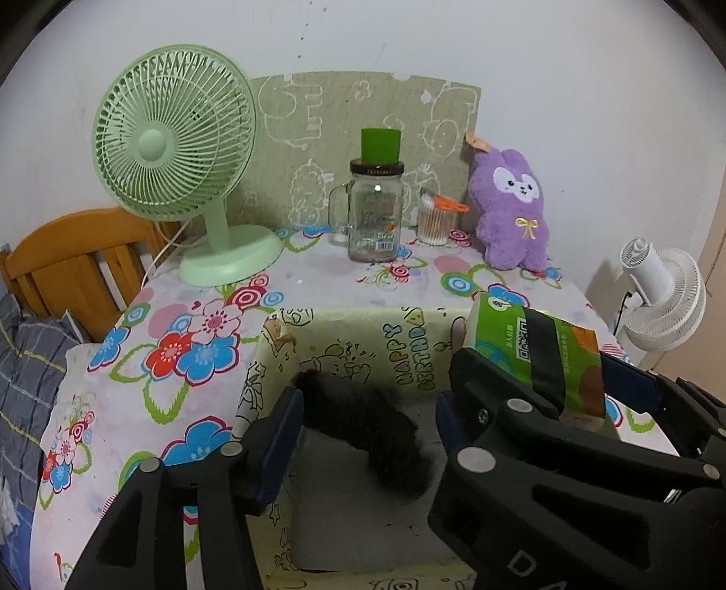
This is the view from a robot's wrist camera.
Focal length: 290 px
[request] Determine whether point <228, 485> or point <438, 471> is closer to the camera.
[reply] Point <228, 485>
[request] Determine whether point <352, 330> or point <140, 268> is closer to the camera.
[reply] Point <352, 330>
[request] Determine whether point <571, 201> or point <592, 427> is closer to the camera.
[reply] Point <592, 427>
